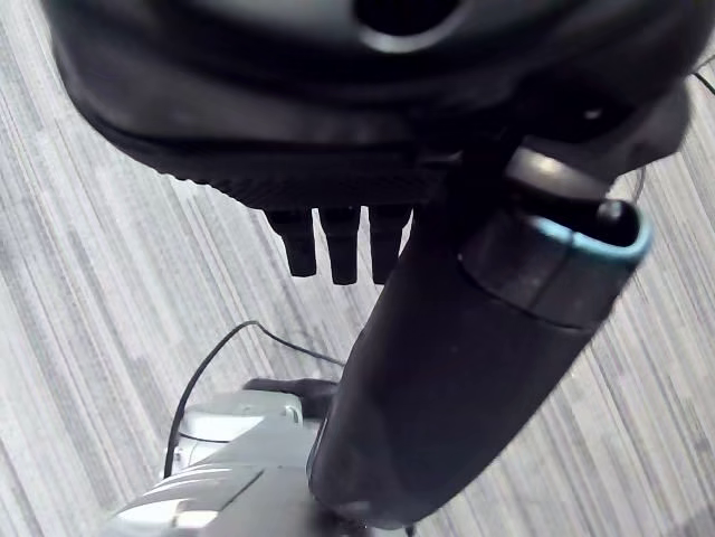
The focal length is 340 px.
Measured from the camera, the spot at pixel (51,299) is 61.3 cm away.
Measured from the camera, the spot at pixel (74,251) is 61.9 cm away.
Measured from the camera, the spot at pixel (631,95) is 8.2 cm away.
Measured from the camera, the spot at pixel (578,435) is 73.2 cm away.
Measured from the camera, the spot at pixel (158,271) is 63.1 cm away.
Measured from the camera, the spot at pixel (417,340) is 12.9 cm away.
